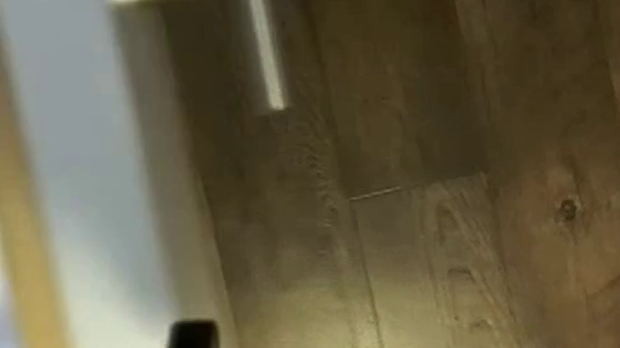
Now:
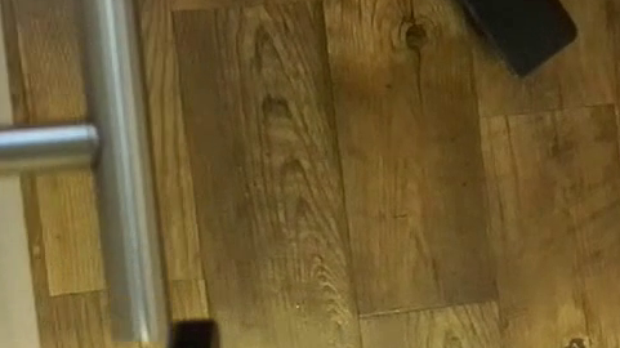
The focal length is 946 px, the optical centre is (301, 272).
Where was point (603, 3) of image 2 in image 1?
out of view
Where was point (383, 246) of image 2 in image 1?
[369, 130]
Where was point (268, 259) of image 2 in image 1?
[260, 153]
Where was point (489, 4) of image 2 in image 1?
out of view
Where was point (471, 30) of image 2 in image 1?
out of view
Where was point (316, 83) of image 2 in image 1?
out of view
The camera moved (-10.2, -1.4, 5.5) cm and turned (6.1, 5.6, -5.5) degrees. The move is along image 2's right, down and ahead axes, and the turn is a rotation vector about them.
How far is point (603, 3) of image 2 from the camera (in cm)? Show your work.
Same point in image 1: out of view, so can't triangulate
Estimated depth ≈ 98.9 cm
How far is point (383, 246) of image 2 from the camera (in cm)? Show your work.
Same point in image 1: (369, 130)
Lens distortion: small
Without the rotation = (369, 130) rotated by (-6.1, -5.6, 5.5) degrees = (285, 235)
Shift in x = 285 − 383 = -98 px
Pixels from centre = 285 − 301 = -16 px
Depth = (focal length × move right − pixels from centre × move ahead) ÷ shift = (946 × (-10.2) − (-16) × 5.5) ÷ (-98) = (-9649.2 − (-88)) ÷ (-98) = -9561.2 ÷ (-98) = 97.6 cm
